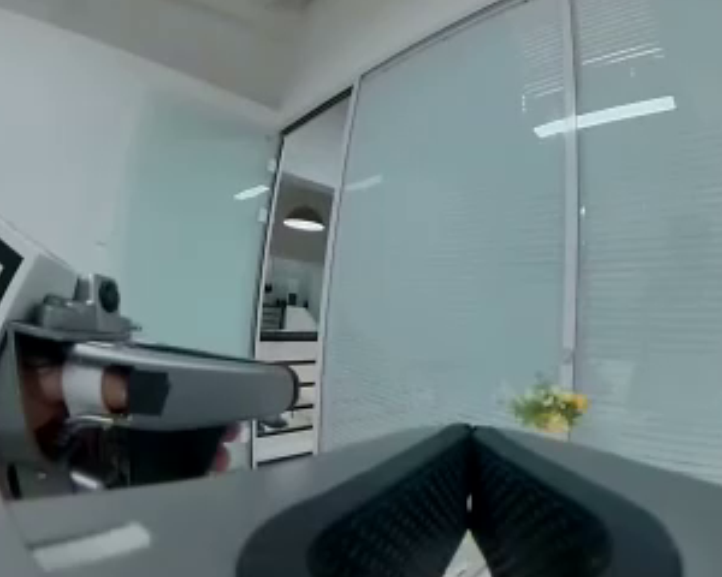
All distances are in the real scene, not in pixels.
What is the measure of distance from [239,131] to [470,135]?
1.81m

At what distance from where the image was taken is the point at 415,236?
1.22 meters

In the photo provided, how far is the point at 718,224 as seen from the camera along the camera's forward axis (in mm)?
481

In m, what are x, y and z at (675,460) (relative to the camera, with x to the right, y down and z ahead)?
(0.606, 0.383, 0.530)

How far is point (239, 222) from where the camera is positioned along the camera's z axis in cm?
238.3

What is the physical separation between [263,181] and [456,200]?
1.72 meters

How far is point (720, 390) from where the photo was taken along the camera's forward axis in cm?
46.8

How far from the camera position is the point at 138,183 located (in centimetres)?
206.2

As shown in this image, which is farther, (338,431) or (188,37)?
(188,37)

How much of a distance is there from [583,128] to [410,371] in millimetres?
899

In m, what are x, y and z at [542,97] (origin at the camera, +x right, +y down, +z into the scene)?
(0.489, -0.545, 0.843)

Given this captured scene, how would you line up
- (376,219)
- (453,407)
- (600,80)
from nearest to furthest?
1. (600,80)
2. (453,407)
3. (376,219)

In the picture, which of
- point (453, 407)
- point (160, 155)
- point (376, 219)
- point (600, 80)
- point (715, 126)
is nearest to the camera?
point (715, 126)

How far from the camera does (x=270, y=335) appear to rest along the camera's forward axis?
2833 millimetres

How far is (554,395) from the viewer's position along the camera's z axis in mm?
622

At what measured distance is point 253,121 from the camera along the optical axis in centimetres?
237.6

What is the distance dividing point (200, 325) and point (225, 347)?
200 mm

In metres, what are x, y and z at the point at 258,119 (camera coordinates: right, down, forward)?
(-0.745, -1.128, 2.390)

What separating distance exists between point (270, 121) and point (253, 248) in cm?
88.6

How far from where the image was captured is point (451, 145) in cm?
112.1

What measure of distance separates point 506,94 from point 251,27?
7.391 ft

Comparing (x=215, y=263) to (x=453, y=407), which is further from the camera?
(x=215, y=263)
